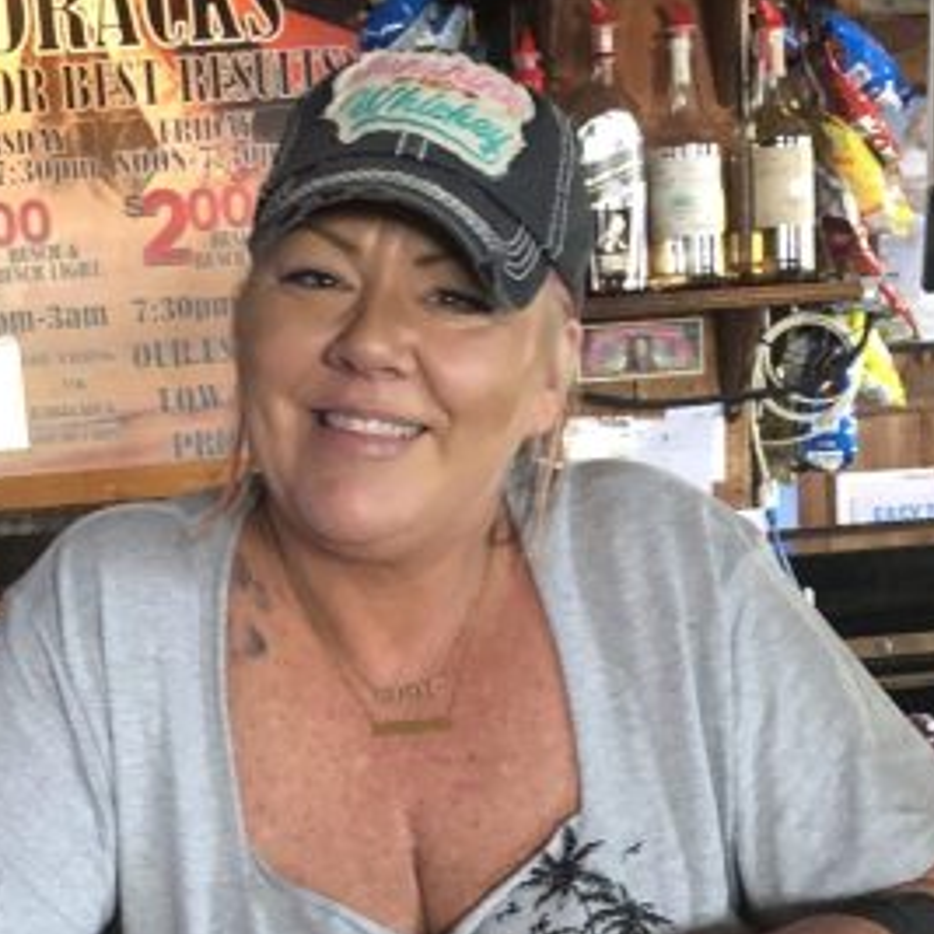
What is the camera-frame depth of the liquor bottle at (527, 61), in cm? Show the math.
Edge pixels: (524, 28), (534, 94)
Physical span across the line of sight ≈ 10.2 cm
Apparent span = √((534 - 524)² + (94 - 28)²) = 67 px
Focal length ≈ 1930 px
Depth = focal length × physical span / apparent span = 1930 × 10.2 / 67 = 293.8 cm
